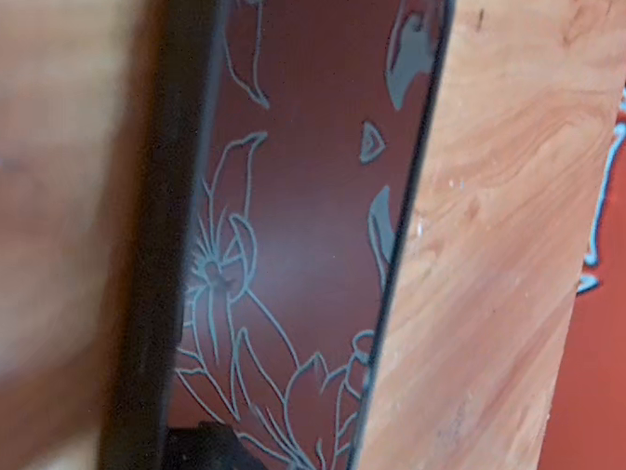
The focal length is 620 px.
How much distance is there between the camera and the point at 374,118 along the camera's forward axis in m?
0.12

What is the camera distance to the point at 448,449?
27.8 cm

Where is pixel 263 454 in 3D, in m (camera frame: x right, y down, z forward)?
(-0.010, 0.037, 0.114)

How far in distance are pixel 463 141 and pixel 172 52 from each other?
134 mm

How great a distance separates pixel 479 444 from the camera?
12.80 inches

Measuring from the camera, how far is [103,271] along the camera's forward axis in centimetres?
8.4

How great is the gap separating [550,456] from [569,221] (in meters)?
0.32

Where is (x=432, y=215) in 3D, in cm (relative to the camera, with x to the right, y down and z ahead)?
(3.3, -0.6, 19.1)

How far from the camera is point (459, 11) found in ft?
0.56

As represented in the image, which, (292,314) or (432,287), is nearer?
(292,314)

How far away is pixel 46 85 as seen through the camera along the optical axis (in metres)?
0.07

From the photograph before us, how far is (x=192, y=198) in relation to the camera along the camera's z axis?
0.08m

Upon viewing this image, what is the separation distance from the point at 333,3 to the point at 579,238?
1.193 feet

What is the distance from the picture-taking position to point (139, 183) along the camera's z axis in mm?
86

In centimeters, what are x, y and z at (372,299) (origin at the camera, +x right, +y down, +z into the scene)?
(1.1, 1.2, 13.6)

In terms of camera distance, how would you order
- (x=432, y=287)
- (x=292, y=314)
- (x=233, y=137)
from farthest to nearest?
(x=432, y=287), (x=292, y=314), (x=233, y=137)

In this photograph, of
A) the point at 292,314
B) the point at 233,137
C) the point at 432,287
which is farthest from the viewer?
the point at 432,287

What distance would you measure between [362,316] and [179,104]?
68 millimetres

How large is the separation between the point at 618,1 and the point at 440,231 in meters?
0.21

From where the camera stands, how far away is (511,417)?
381mm

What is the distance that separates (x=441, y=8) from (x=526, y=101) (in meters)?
0.13

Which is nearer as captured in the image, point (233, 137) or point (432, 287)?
point (233, 137)
